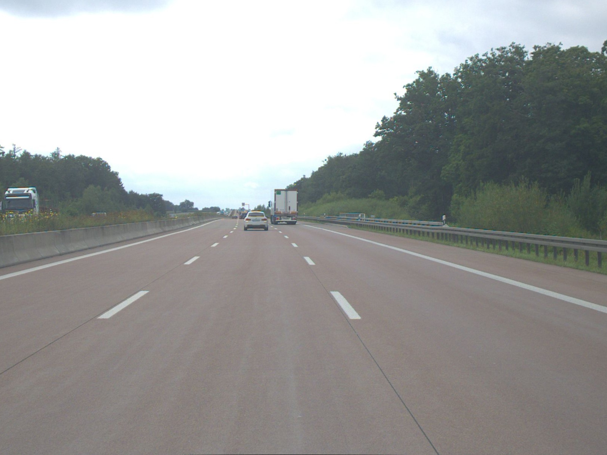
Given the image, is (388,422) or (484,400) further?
(484,400)

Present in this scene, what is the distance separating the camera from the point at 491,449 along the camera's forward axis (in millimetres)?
8325

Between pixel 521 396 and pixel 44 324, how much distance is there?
26.2 feet

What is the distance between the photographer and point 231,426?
916 cm

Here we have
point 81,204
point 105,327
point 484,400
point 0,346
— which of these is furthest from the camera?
point 81,204

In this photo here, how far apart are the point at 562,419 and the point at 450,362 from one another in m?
3.60

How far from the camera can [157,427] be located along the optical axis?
906 centimetres

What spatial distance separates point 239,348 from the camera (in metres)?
14.2

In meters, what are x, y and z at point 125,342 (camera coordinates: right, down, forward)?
(-2.00, 1.29, 14.62)

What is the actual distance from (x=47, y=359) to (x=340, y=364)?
2962mm

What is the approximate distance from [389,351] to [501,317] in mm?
4826

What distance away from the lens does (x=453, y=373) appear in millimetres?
12179

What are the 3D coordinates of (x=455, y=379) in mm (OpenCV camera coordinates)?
(1386, 1372, 11857)

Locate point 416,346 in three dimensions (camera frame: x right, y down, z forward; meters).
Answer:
(1.26, 1.32, 14.51)

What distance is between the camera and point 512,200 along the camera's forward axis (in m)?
64.6

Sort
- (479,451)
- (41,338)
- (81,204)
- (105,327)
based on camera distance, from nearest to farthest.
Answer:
(479,451), (41,338), (105,327), (81,204)

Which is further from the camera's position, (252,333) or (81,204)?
(81,204)

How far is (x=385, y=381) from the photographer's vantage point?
11.5 m

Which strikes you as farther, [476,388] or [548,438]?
[476,388]

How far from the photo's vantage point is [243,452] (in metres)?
8.18

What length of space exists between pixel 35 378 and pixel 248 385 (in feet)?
6.39

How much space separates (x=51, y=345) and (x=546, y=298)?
1058 cm

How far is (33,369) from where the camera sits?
1231cm
